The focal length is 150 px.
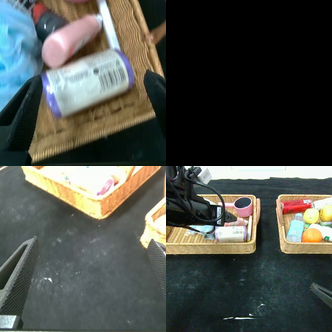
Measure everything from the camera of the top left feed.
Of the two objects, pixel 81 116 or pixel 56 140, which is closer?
pixel 56 140

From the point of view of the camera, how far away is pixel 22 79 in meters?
0.156

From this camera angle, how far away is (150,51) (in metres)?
0.207

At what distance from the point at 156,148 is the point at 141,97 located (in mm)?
93

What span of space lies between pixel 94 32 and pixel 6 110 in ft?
0.596

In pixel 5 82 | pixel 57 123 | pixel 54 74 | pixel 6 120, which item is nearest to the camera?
pixel 6 120

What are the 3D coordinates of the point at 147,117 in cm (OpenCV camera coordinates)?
(8.2, 4.4, 18.9)

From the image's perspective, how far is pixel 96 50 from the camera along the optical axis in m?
0.251

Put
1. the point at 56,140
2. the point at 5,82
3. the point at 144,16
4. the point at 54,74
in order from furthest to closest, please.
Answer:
the point at 144,16, the point at 56,140, the point at 54,74, the point at 5,82

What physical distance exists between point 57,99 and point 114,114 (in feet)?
0.340

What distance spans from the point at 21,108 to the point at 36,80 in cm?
3.1

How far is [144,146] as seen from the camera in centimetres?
25.3

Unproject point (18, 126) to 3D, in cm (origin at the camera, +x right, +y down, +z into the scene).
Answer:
(-3.3, 2.2, 7.6)

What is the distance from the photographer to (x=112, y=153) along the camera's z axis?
0.801ft

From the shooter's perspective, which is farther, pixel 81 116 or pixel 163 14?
pixel 163 14

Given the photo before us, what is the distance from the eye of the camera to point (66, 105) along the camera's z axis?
7.51 inches

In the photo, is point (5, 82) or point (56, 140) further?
point (56, 140)

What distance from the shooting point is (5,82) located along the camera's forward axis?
14.3 centimetres

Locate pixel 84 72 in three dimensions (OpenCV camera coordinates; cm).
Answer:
(0.2, -1.3, 19.0)

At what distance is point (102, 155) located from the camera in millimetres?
242

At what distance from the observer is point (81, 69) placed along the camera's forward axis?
191mm

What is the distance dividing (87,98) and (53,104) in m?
0.046

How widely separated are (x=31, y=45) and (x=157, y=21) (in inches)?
9.61
